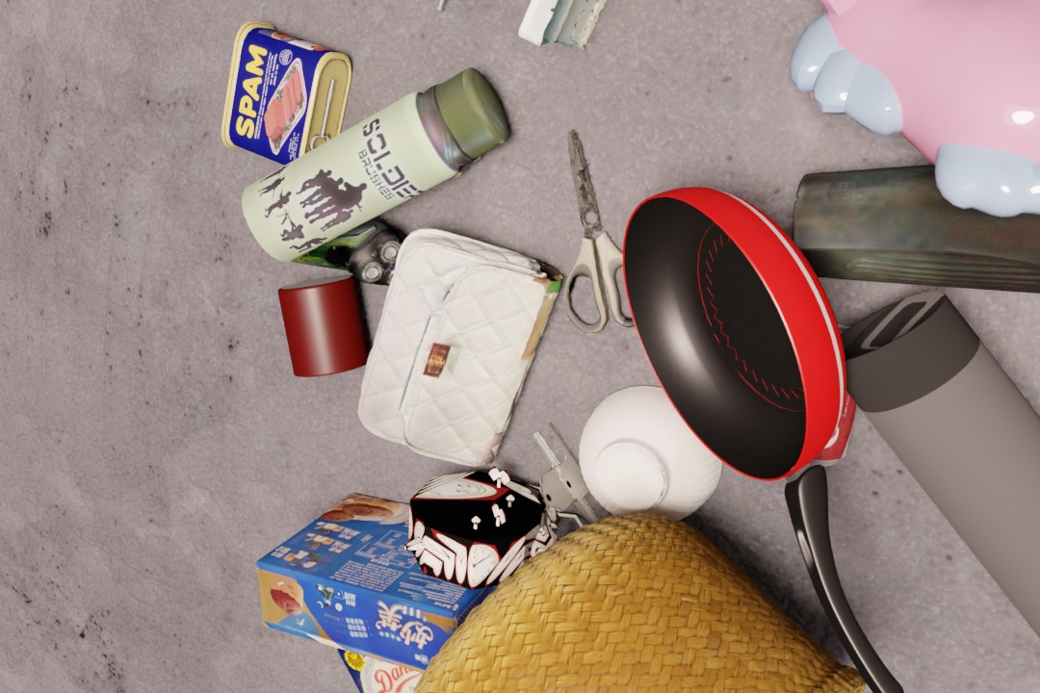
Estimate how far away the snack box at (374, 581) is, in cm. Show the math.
Edges: (288, 538), (426, 668)
Real size across the line of sight: about 17.4 cm
Size in pixels = sqrt((426 - 288)^2 + (668 - 538)^2) = 190 px
Focal length: about 880 px
Depth = focal length * real size / size in pixels = 880 * 17.4 / 190 = 80.6 cm
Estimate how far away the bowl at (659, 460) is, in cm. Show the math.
Edges: (579, 463), (722, 463)
Real size across the line of sight: about 11.7 cm
Size in pixels = 722 - 579 = 143 px
Depth = focal length * real size / size in pixels = 880 * 11.7 / 143 = 72.0 cm
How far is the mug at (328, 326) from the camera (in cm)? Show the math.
Edges: (316, 279), (334, 374)
Real size across the line of sight: about 9.2 cm
Size in pixels = sqrt((334 - 316)^2 + (374 - 279)^2) = 97 px
Depth = focal length * real size / size in pixels = 880 * 9.2 / 97 = 83.5 cm
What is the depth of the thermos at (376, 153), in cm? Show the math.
Edges: (249, 231), (500, 100)
Real size across the line of sight: about 24.0 cm
Size in pixels = sqrt((500 - 249)^2 + (231 - 100)^2) = 283 px
Depth = focal length * real size / size in pixels = 880 * 24.0 / 283 = 74.6 cm
